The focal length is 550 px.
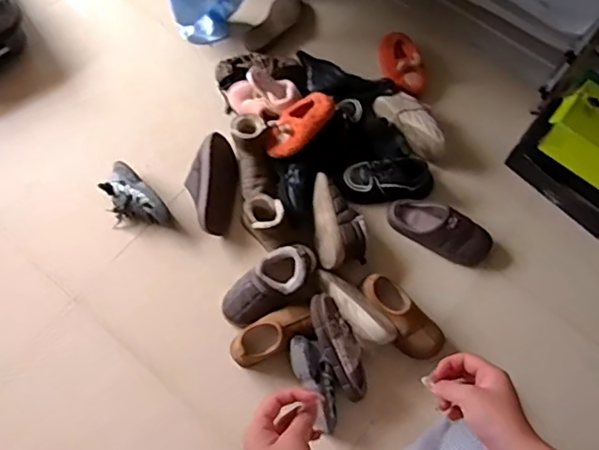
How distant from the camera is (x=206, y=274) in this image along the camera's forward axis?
152.5 centimetres

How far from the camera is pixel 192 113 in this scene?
1.68 m

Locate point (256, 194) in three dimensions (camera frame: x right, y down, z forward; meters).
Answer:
(-0.113, -0.080, 1.471)

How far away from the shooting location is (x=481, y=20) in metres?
1.60

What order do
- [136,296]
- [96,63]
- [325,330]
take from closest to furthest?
[325,330]
[136,296]
[96,63]

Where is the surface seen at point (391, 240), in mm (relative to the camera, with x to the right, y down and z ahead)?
(260, 42, 1559)

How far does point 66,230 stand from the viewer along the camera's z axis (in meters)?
1.54

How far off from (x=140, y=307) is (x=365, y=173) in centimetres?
72.0

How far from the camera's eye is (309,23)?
5.935 feet

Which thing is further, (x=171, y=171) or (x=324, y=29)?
(x=324, y=29)

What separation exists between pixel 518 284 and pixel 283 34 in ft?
3.51

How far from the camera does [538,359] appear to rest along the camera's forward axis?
156.5 centimetres

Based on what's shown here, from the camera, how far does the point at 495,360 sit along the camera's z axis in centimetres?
159.1

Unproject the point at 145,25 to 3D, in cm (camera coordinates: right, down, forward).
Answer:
(-50.7, -65.6, 180.5)

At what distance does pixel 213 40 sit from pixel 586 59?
111.2 cm

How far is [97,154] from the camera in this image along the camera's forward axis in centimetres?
165.5

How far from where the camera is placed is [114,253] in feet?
4.96

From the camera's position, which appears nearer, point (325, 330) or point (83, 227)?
point (325, 330)

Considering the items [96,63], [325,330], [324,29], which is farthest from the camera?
[324,29]

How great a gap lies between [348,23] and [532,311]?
1149mm

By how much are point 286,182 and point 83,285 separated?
601 mm

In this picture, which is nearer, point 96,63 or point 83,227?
point 83,227

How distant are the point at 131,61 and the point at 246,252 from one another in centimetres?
76.3
